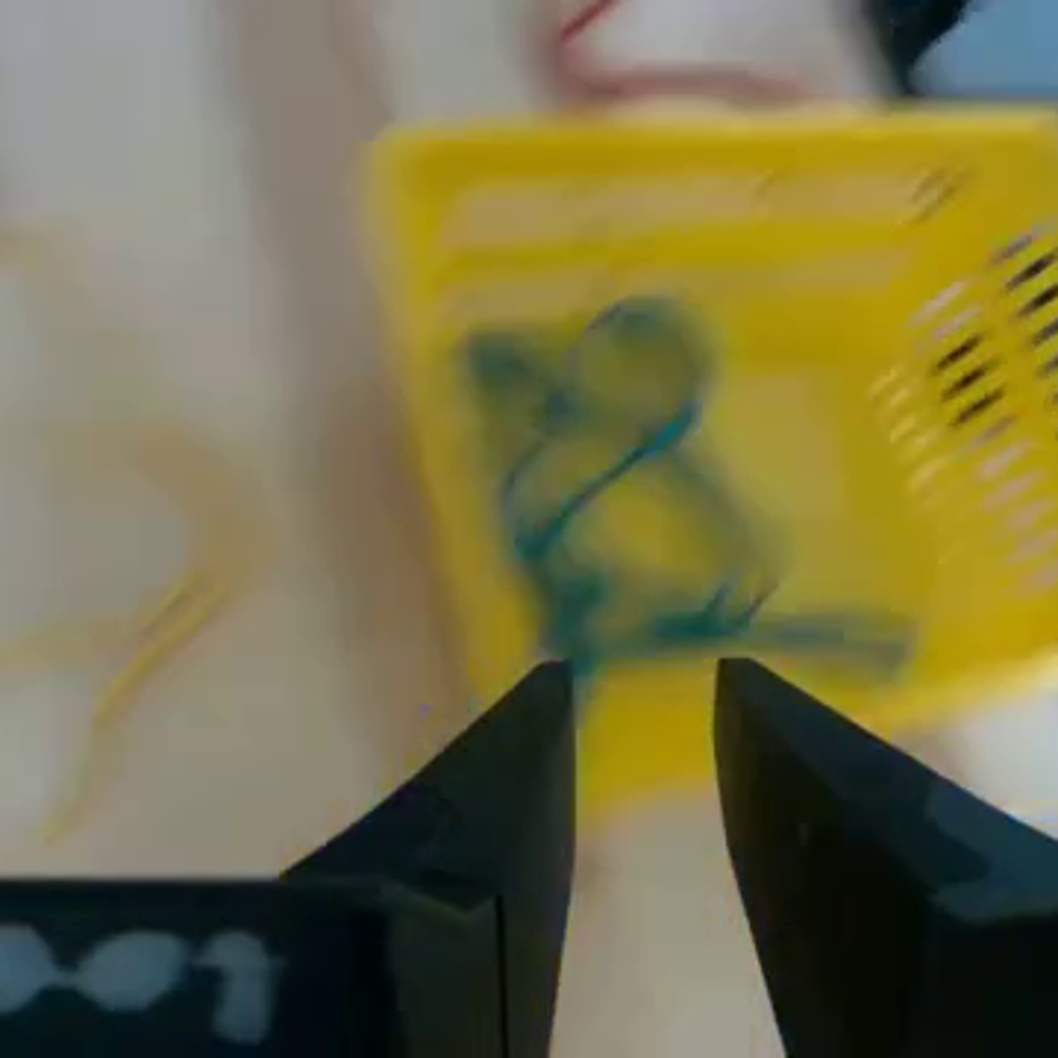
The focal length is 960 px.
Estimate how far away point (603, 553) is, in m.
0.204
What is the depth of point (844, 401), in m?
0.234
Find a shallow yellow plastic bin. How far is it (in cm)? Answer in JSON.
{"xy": [812, 424], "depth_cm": 22.9}
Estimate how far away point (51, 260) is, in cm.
19.3
